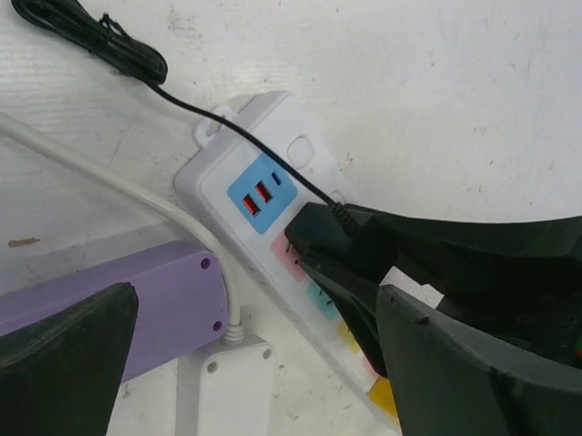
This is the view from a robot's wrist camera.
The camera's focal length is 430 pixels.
fingertips → the white power strip @ (241, 195): 8.4cm
the purple power strip @ (174, 272) distance (gripper tips): 6.9cm
